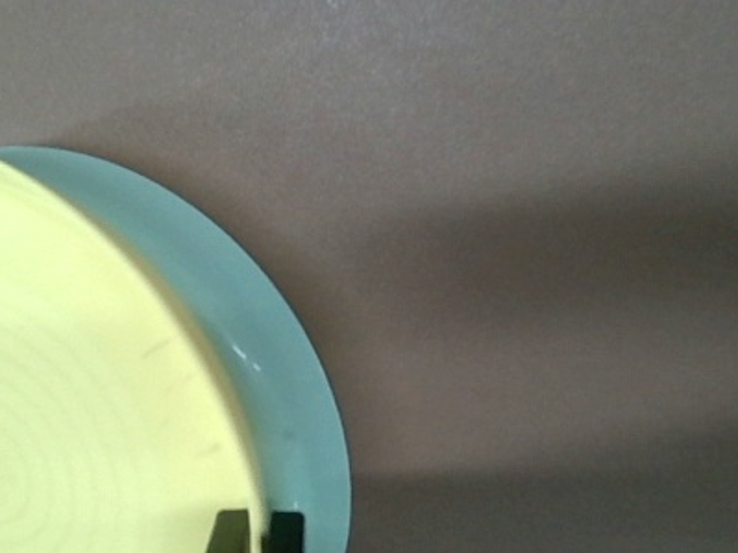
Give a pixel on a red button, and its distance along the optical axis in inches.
no red button visible
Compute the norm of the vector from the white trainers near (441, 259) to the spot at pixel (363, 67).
no white trainers visible
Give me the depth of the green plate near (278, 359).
7.1in
